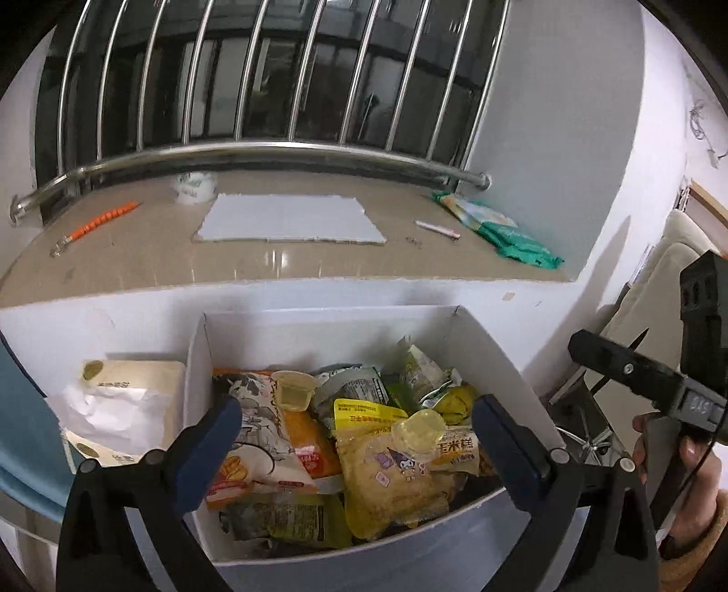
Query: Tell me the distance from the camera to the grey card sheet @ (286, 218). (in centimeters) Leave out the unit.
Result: 40.8
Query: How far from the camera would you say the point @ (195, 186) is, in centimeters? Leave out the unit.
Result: 40.0
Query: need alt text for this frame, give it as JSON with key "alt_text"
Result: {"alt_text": "A white box full of packaged snacks below a windowsill with metal bars, seen between two dark gripper fingers"}
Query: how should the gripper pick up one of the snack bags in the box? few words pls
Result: Gently, by a sealed edge
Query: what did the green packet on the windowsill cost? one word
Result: Unknown
